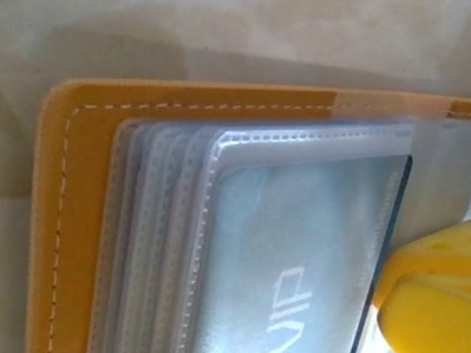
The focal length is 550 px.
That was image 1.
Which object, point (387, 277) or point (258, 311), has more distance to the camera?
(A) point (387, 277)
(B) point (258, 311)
(A) point (387, 277)
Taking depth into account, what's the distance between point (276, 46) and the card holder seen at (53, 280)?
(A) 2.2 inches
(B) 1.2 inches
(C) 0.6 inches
(A) 2.2 inches
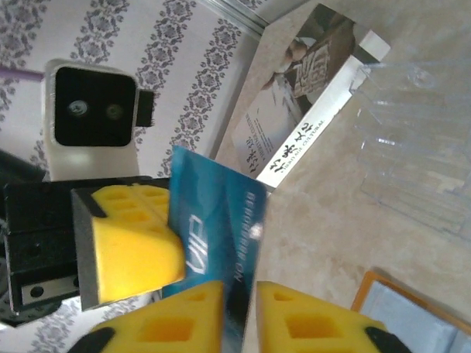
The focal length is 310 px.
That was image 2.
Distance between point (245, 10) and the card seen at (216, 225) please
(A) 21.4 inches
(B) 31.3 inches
(B) 31.3 inches
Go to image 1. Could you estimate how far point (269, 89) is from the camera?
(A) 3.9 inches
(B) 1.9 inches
(A) 3.9 inches
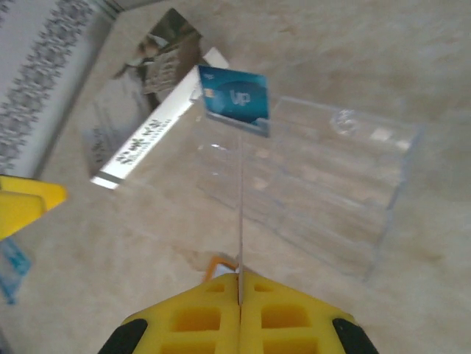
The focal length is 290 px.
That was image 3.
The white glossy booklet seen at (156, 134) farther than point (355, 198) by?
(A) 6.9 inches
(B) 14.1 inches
(A) 6.9 inches
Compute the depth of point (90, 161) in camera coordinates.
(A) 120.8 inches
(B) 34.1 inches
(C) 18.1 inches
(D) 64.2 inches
(C) 18.1 inches
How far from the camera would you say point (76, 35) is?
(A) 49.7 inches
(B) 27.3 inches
(B) 27.3 inches
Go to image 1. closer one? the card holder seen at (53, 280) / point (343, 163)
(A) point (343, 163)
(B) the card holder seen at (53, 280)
(B) the card holder seen at (53, 280)
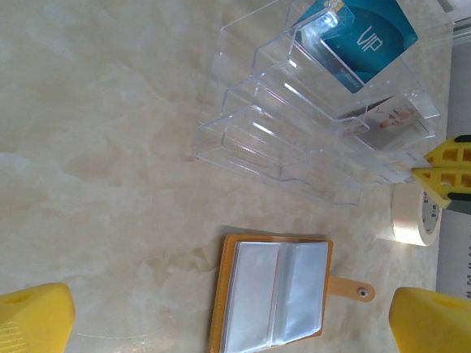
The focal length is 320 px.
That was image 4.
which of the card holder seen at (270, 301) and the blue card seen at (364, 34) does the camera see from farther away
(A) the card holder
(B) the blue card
(A) the card holder
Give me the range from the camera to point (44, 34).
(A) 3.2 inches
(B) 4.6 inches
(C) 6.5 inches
(C) 6.5 inches
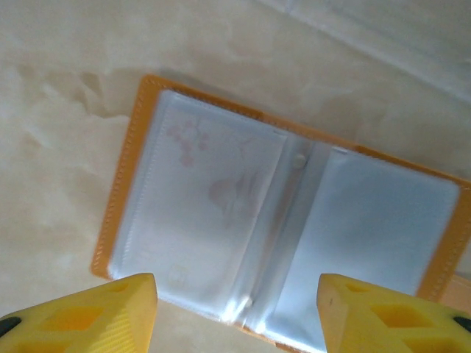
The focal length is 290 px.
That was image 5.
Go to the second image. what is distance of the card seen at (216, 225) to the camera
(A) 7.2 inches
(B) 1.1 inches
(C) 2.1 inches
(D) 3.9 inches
(D) 3.9 inches
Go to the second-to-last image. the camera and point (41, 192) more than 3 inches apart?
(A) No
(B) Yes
(B) Yes
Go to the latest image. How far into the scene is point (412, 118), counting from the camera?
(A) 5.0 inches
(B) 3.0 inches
(A) 5.0 inches
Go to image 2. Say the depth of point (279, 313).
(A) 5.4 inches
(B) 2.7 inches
(B) 2.7 inches
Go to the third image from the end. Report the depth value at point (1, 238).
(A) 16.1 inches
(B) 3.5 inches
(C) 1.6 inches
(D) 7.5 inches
(D) 7.5 inches
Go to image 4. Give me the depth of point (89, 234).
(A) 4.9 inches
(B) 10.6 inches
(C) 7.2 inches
(C) 7.2 inches
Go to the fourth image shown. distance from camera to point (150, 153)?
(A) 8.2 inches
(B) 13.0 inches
(A) 8.2 inches
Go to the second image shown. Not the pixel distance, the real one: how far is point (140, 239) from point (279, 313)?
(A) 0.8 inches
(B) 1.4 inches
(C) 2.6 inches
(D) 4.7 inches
(C) 2.6 inches
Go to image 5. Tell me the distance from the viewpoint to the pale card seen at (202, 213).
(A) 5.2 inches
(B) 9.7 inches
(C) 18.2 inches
(A) 5.2 inches
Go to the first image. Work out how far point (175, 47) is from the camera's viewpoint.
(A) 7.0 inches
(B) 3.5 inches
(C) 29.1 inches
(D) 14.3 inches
(B) 3.5 inches
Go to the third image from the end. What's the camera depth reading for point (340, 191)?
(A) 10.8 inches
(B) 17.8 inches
(A) 10.8 inches
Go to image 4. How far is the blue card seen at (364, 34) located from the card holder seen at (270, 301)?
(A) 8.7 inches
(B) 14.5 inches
(A) 8.7 inches
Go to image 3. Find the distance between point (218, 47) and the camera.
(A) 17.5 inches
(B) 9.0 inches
(A) 17.5 inches
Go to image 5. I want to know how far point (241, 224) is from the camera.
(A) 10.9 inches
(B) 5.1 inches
(B) 5.1 inches
